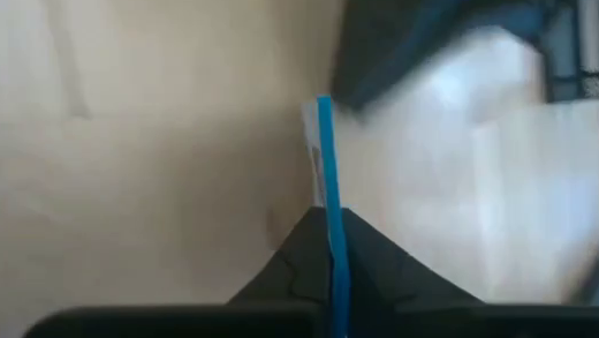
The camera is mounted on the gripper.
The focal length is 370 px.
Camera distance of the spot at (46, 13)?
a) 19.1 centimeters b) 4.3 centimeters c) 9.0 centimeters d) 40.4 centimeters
c) 9.0 centimeters
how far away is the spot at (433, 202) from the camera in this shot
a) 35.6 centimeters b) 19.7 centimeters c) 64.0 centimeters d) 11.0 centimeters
b) 19.7 centimeters
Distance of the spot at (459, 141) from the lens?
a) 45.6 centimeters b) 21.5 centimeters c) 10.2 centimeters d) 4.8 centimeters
b) 21.5 centimeters
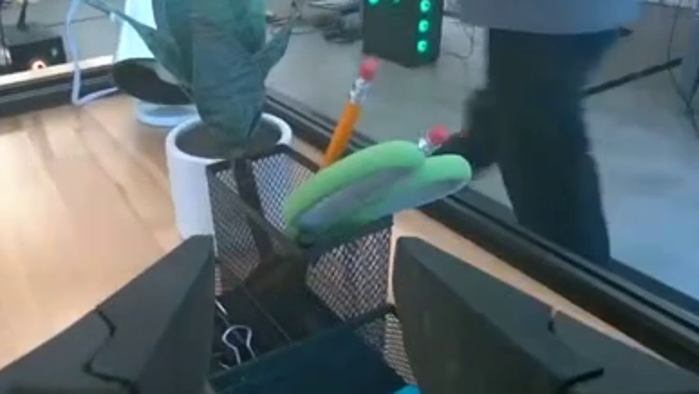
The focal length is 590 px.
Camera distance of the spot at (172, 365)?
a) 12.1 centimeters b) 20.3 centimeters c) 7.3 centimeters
c) 7.3 centimeters
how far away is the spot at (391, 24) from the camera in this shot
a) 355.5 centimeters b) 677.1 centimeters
a) 355.5 centimeters
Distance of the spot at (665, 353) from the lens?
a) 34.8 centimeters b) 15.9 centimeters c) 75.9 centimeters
a) 34.8 centimeters
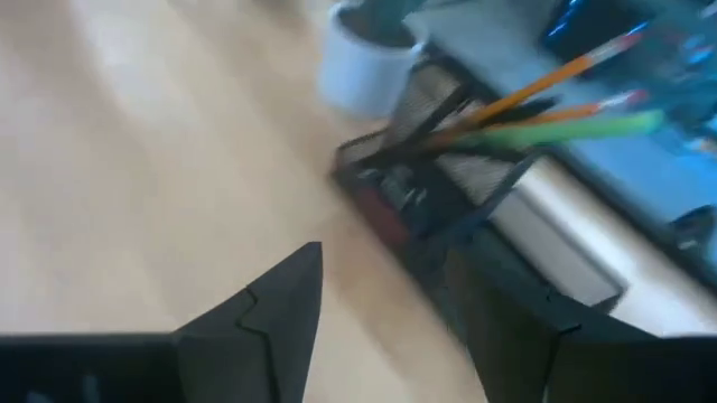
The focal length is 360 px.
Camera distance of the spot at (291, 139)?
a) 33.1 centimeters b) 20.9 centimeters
a) 33.1 centimeters
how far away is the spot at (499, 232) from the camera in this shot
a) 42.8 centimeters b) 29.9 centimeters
b) 29.9 centimeters
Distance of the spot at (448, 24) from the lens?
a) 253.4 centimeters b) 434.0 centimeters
a) 253.4 centimeters
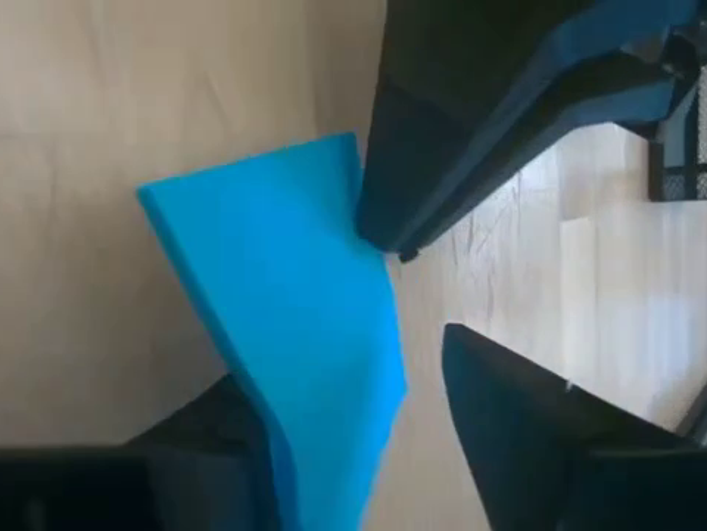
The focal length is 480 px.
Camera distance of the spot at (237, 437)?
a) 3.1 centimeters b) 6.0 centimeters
b) 6.0 centimeters
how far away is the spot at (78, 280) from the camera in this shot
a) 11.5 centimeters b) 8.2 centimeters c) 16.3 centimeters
b) 8.2 centimeters
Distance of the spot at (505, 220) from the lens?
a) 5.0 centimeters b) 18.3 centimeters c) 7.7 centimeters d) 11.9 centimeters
b) 18.3 centimeters
